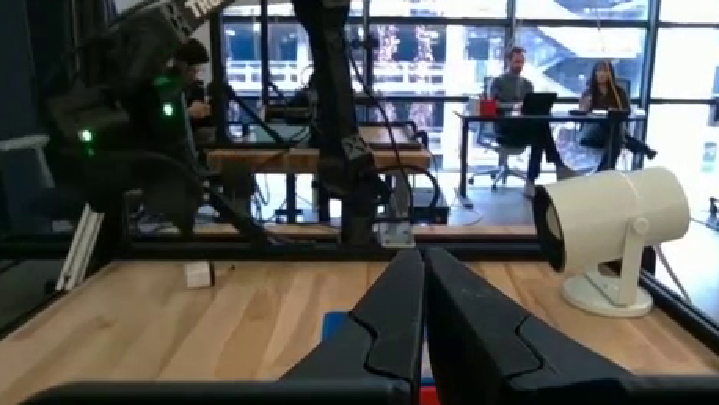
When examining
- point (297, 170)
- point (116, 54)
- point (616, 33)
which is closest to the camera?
point (116, 54)

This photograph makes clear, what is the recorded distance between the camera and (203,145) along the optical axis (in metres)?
1.871

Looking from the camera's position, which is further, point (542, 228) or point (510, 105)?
point (510, 105)

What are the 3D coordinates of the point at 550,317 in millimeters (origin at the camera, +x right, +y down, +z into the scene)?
(218, 131, 574)

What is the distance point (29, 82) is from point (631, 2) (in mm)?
4434

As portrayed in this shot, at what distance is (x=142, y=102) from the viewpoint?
1.732ft

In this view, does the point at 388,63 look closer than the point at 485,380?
No

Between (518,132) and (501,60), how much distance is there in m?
0.786

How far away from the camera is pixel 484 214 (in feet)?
10.991

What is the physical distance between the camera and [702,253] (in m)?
3.034

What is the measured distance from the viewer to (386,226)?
0.793 metres

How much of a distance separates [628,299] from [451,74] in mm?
3869

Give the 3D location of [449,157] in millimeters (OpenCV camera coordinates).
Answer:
(778, -386, 4354)

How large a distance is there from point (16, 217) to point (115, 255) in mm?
2825

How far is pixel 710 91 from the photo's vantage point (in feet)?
13.426

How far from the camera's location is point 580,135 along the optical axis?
11.900 ft

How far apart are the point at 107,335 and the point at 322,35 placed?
434 mm

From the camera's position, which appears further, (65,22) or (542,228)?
(65,22)

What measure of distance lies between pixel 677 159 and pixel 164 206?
465.2 centimetres

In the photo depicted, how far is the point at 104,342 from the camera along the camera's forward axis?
1.753ft

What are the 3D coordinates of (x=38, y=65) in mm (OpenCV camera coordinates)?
(-2047, -878, 3309)

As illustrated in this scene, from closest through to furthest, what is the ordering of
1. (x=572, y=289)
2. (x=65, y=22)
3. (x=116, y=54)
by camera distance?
(x=116, y=54), (x=572, y=289), (x=65, y=22)

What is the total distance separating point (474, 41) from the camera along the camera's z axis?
4153 mm
